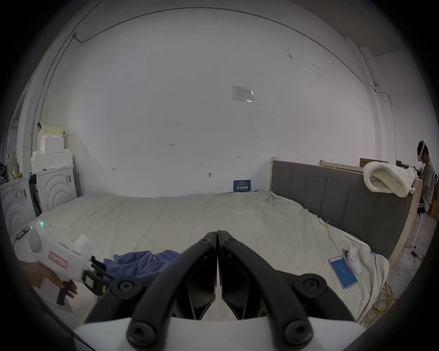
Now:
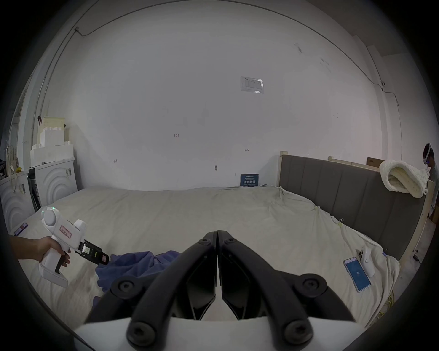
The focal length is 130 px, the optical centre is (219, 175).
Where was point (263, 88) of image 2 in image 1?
[253, 96]
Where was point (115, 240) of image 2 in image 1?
[117, 243]
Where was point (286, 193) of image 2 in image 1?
[276, 197]
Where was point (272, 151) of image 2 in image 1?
[264, 158]
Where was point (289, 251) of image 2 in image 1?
[275, 250]
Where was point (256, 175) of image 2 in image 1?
[249, 181]
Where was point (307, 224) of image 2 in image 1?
[294, 226]
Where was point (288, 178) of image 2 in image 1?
[278, 183]
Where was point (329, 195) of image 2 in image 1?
[316, 198]
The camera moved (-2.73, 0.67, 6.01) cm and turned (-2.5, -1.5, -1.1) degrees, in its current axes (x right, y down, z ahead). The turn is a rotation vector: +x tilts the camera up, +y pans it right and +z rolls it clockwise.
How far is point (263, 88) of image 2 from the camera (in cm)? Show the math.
Same point in image 1: (253, 96)
Lens distortion: too large to triangulate
Depth ≈ 102.0 cm
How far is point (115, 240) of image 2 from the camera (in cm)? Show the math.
Same point in image 1: (117, 243)
Lens distortion: too large to triangulate
Depth ≈ 37.0 cm
